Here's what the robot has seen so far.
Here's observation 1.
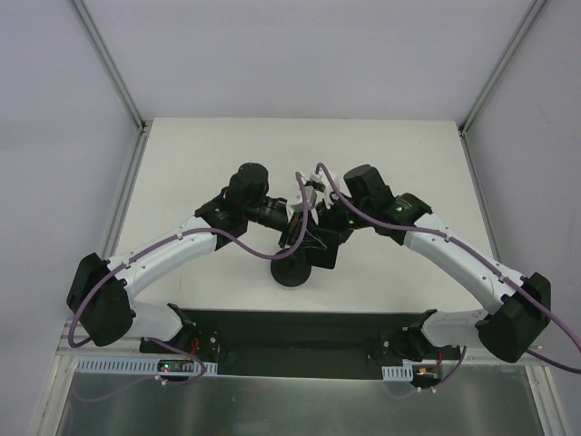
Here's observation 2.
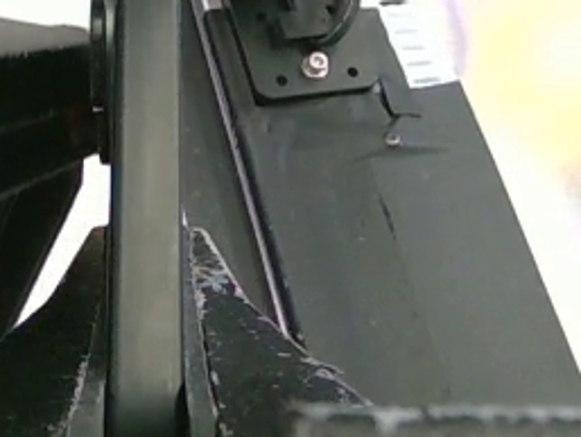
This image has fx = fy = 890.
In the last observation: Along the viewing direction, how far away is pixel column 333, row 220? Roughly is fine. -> approx. 44 centimetres
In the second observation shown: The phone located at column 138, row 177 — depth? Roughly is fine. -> approx. 10 centimetres
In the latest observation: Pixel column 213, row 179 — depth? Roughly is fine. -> approx. 43 centimetres
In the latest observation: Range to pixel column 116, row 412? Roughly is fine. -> approx. 9 centimetres
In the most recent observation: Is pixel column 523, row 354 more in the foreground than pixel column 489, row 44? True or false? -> true
